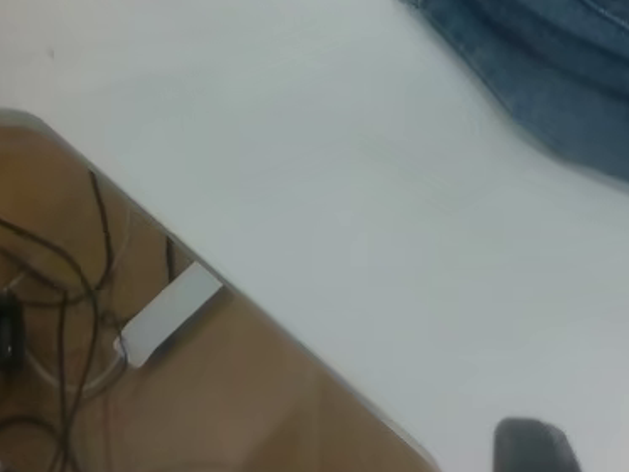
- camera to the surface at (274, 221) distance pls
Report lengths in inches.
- I'd say 20.9 in.
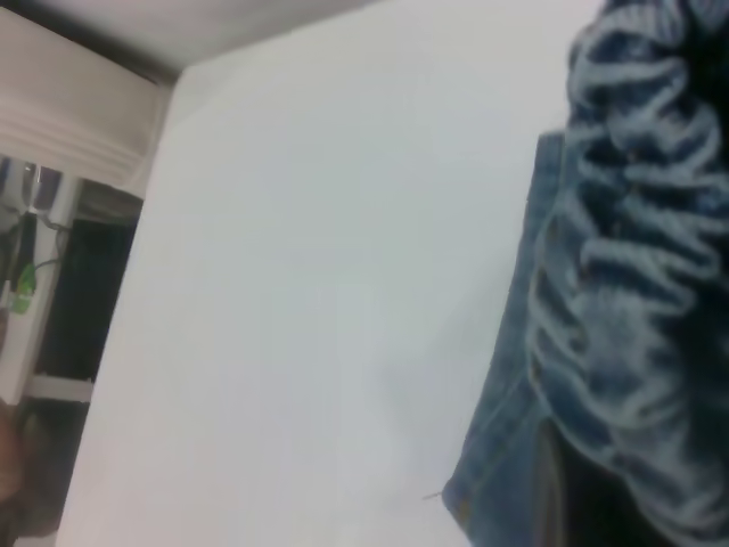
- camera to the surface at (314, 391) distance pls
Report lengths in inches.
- I'd say 17.0 in.
